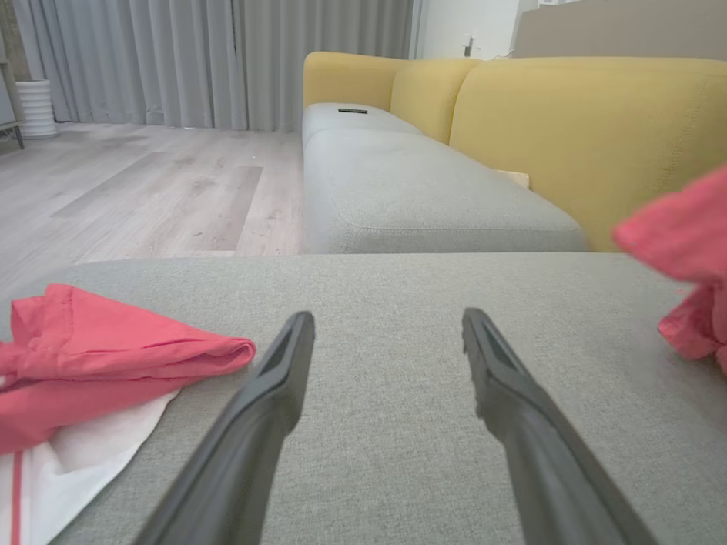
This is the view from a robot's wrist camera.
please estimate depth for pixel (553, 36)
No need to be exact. I'd estimate 147 cm.
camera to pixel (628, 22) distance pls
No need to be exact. Pixel (628, 22) sits about 110 cm away.
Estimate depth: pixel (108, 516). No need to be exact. That's 19 cm.
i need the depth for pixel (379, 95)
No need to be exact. Roughly 280 cm from the viewpoint.
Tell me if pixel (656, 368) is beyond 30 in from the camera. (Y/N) N.
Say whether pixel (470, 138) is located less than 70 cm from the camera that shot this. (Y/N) N.
